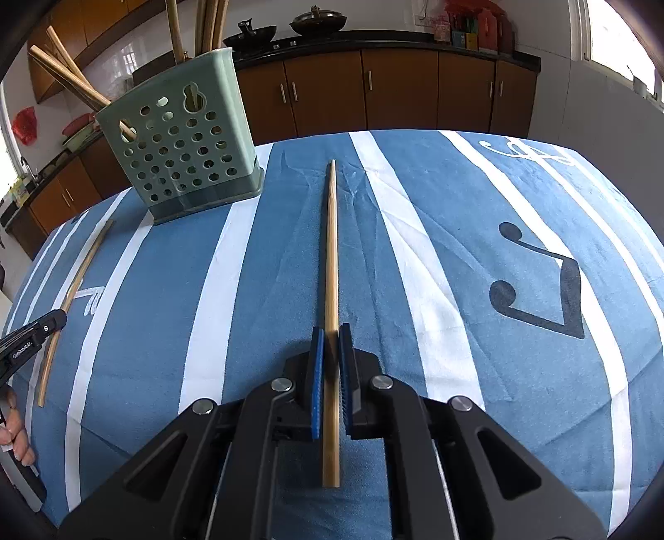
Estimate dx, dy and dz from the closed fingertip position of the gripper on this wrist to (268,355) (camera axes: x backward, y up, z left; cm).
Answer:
(0.3, -0.8, 3.4)

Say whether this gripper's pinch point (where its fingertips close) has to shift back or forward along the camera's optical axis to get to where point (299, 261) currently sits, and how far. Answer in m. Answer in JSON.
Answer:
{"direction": "forward", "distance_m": 0.038}

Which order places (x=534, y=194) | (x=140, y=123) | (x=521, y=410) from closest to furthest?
(x=521, y=410) → (x=140, y=123) → (x=534, y=194)

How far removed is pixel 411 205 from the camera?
0.194 metres

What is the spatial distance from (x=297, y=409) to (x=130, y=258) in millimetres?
235

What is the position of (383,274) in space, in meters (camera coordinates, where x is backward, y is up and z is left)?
(-0.153, -0.003, -0.031)

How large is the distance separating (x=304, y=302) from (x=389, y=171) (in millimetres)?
160

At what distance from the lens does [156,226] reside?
0.737 feet

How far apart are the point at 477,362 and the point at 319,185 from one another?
0.190 m

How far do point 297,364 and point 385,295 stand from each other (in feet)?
0.227

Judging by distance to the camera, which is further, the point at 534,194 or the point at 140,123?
the point at 534,194

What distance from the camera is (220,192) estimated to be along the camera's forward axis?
219 mm

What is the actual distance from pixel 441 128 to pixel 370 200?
1396 millimetres

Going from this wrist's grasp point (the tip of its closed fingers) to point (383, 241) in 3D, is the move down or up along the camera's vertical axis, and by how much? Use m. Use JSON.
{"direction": "up", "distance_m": 0.055}

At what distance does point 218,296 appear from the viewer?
15.5 centimetres

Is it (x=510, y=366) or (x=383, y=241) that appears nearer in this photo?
(x=510, y=366)

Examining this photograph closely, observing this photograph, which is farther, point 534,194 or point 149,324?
point 534,194

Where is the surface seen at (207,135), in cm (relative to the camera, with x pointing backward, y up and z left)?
(-17.2, 11.0, 10.2)

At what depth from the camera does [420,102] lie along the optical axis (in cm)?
109.7

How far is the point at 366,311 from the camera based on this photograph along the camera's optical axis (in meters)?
0.138

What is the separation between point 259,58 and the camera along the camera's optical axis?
868mm

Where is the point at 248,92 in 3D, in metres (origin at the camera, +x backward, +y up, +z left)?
(-0.999, 0.874, 0.412)

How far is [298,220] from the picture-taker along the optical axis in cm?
19.5

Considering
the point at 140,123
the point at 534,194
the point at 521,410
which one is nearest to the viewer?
the point at 521,410

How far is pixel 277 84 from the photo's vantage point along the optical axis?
0.990 metres

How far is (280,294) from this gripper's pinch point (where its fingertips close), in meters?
0.045

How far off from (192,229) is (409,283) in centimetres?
18.9
